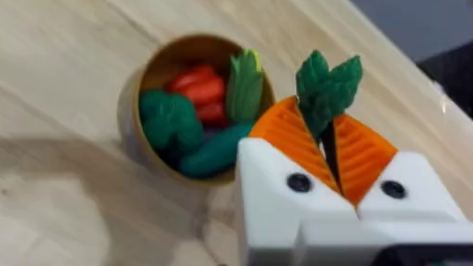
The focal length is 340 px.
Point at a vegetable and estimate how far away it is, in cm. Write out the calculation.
Location: (213, 158)
Edges: (210, 138), (229, 166)
Apparent span = sqrt((229 - 210)**2 + (166 - 138)**2) = 34 px
Actual span ~ 3.2 cm
Depth = focal length * actual span / apparent span = 340 * 3.2 / 34 = 32.0 cm
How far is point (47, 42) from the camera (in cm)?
35.2
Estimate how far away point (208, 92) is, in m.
0.350
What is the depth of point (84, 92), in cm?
35.7
